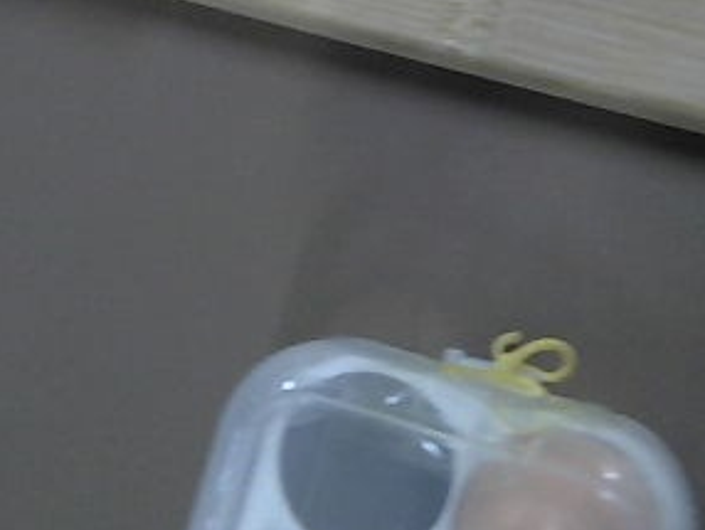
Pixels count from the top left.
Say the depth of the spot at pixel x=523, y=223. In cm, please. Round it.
That's 29 cm.
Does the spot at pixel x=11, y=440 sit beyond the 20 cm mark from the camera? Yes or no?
Yes.
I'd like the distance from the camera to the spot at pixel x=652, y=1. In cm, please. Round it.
Somewhere near 27 cm.
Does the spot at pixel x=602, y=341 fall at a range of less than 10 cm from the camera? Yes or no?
No.
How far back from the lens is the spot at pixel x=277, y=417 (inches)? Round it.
11 in from the camera.
